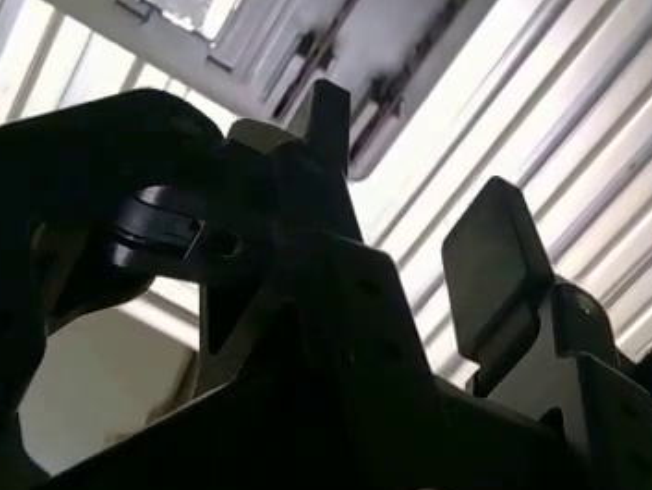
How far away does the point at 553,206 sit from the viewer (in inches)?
13.55

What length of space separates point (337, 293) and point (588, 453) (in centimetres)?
3.3

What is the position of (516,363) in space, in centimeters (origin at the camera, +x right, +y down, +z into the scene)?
(3.1, 1.9, 11.8)

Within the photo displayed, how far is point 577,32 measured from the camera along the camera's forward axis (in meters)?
0.299

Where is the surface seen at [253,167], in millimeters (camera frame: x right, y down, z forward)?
(-11, -12, 110)

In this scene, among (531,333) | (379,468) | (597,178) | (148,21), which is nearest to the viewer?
(379,468)

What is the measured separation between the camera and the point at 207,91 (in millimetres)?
325

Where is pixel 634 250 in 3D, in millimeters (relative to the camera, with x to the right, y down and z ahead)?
(153, 3, 352)

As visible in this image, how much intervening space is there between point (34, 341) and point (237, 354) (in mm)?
35

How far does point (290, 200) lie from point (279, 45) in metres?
0.212

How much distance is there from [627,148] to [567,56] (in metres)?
0.054

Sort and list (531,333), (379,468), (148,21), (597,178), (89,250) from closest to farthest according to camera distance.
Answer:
(379,468)
(89,250)
(531,333)
(148,21)
(597,178)

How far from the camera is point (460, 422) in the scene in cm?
8.3

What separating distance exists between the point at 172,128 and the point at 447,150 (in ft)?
0.799

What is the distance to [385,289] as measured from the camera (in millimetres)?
91

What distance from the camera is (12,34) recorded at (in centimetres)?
33.0

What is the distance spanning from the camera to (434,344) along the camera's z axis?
1.296 feet

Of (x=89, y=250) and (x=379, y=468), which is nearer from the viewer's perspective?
(x=379, y=468)

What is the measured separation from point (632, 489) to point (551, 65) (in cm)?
26.2

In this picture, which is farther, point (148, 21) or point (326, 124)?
point (148, 21)

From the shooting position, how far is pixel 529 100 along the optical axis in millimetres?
319

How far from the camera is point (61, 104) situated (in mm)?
345

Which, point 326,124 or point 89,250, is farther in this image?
point 326,124
